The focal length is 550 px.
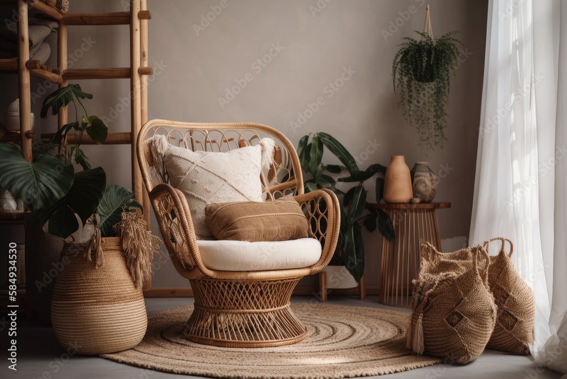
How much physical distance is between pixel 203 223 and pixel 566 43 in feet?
5.10

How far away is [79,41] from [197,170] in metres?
1.50

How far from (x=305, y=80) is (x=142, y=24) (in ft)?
3.42

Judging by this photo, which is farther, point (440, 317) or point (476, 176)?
point (476, 176)

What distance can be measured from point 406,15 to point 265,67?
95cm

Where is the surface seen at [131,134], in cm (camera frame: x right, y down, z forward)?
(-85, -31, 308)

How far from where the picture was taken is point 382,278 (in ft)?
10.6

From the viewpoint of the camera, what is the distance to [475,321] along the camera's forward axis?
185cm

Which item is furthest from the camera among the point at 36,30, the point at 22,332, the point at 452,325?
the point at 36,30

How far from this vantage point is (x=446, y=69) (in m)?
3.26

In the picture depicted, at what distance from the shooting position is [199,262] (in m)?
2.04

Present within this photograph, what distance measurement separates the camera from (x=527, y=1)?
2328mm

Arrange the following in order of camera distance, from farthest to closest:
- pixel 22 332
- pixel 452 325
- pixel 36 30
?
1. pixel 36 30
2. pixel 22 332
3. pixel 452 325

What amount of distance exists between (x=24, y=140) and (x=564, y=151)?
2.41 meters

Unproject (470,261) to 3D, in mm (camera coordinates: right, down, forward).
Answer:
(732, 282, 2152)

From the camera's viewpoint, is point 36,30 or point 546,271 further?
point 36,30

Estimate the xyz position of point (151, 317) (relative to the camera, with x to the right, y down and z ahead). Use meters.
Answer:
(-0.66, 0.63, 2.73)

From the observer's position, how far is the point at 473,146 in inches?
138

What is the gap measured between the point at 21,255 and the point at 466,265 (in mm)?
2318

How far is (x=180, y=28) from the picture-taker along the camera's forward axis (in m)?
3.46

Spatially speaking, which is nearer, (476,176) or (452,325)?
(452,325)

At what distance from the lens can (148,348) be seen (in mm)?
2121

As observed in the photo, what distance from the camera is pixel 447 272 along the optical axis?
2107mm
